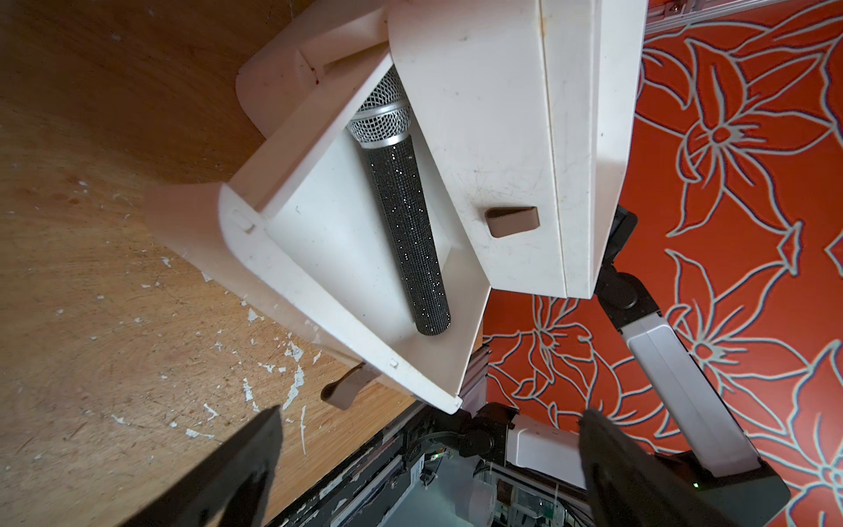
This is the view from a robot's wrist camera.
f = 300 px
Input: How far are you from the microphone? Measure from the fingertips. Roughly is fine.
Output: 17 centimetres.
